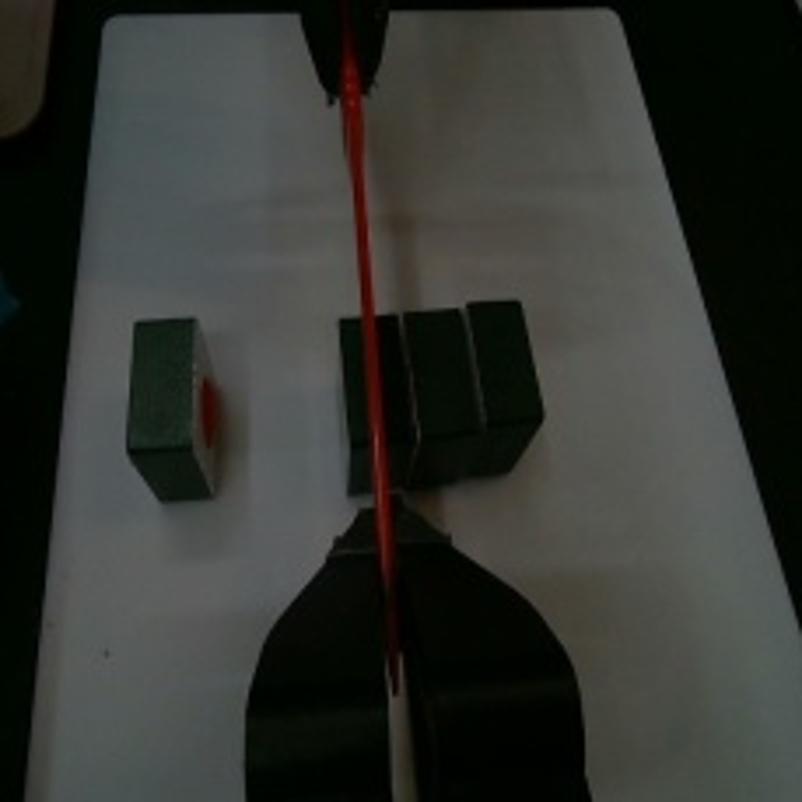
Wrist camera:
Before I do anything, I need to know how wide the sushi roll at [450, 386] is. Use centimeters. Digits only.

1.8

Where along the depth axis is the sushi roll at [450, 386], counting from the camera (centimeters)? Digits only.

16.4

